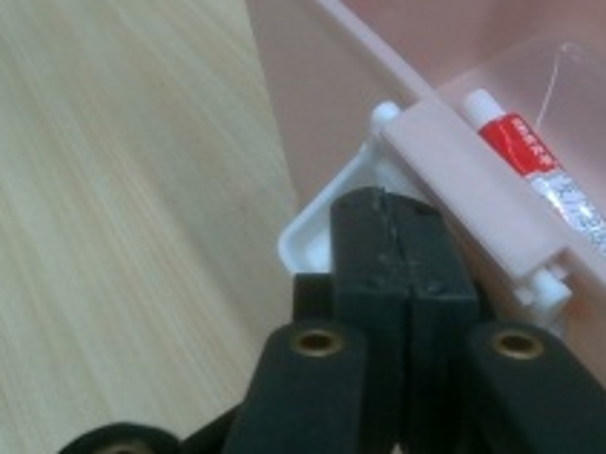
Query: camera to the white latch at <311, 245> distance pls
A. 3.8in
B. 13.0in
C. 7.0in
D. 2.0in
Result: A. 3.8in
Query: Depth comparison between the point at <535, 130> and the point at <334, 357>: which is farther?
A. the point at <334, 357>
B. the point at <535, 130>
Result: B. the point at <535, 130>
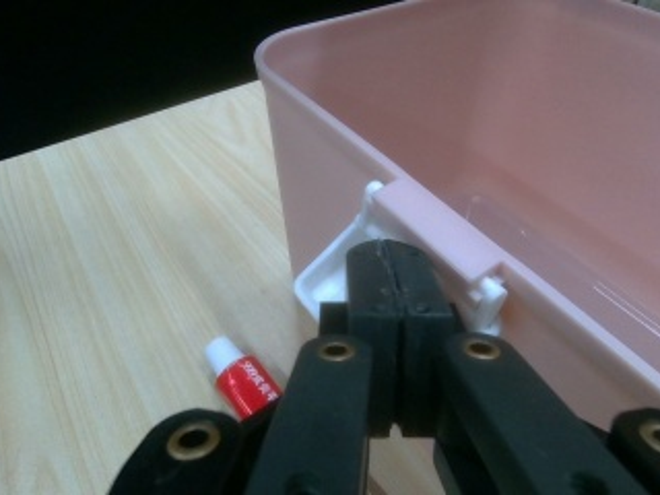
Query: camera to the point at <510, 386> distance pls
A. 1.5in
B. 2.4in
Result: B. 2.4in
Query: Depth comparison between the point at <85, 271> and the point at <582, 34>: which is farther?
A. the point at <85, 271>
B. the point at <582, 34>
Result: A. the point at <85, 271>
